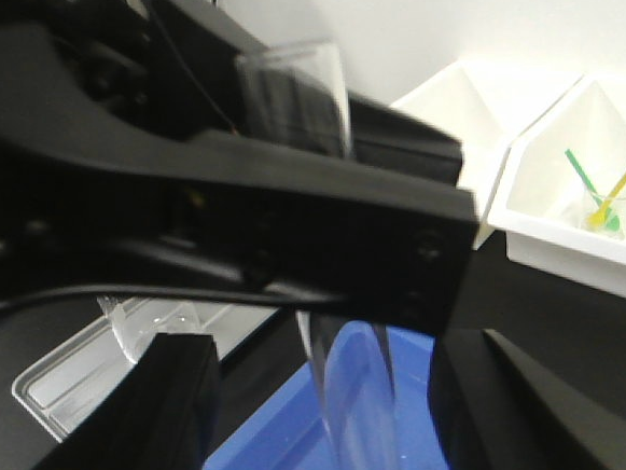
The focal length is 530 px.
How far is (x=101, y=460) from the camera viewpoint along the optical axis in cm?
7.5

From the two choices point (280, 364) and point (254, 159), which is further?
point (280, 364)

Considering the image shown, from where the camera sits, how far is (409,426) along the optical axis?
15.88 inches

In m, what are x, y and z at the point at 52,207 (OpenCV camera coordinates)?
(-0.032, -0.003, 0.067)

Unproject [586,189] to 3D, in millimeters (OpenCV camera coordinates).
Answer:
(258, -43, 504)

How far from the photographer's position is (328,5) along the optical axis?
0.785 m

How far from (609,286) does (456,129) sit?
294 millimetres

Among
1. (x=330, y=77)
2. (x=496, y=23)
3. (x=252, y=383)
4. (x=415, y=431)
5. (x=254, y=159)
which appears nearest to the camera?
(x=254, y=159)

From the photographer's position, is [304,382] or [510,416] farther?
[304,382]

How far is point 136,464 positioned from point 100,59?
119 millimetres

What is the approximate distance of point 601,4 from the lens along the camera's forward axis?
21.67 inches

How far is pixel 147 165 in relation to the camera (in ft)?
0.217

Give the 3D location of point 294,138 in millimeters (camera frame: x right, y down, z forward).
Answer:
(-3, -18, 99)

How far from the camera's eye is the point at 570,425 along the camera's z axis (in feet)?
0.241

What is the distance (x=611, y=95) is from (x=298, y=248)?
626 mm

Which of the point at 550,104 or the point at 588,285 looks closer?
the point at 588,285

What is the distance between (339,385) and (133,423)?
52 mm

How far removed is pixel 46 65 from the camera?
0.242 feet

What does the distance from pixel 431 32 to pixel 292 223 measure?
2.276 feet

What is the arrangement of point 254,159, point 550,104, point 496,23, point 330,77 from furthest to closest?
point 496,23, point 550,104, point 330,77, point 254,159

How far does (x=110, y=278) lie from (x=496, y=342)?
0.068 metres

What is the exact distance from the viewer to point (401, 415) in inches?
16.28

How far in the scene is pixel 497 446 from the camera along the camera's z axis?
78 mm
